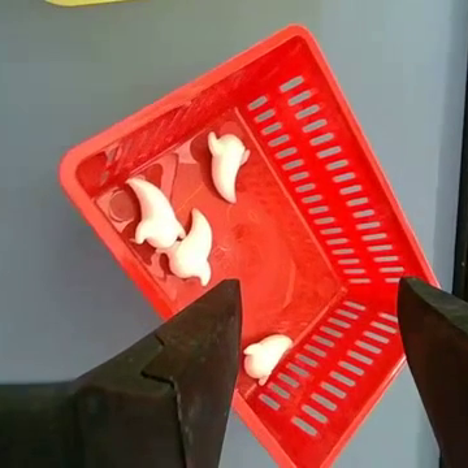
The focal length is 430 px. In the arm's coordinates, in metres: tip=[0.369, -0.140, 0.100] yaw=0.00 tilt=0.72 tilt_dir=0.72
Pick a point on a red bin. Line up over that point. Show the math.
Red bin: pixel (267, 221)
Where the gripper would land: (179, 292)
Offset right in the image ≈ 0.046 m
Offset up in the image ≈ 0.036 m
Image right, in the arm's axes = (cos(yaw), sin(yaw)) = (cos(0.00), sin(0.00)) = (1.000, 0.000)
Image up, in the arm's axes = (-sin(yaw), cos(yaw)) = (0.000, 1.000)
Move = offset right × image right + offset up × image up = 0.046 × (1.000, 0.000) + 0.036 × (0.000, 1.000) = (0.046, 0.036) m
Target = tip + move = (0.369, -0.140) + (0.046, 0.036) = (0.415, -0.104) m
Length of the move = √(0.046² + 0.036²) = 0.058 m
Already lined up (within 0.02 m)? 0.058 ≥ 0.02, so no
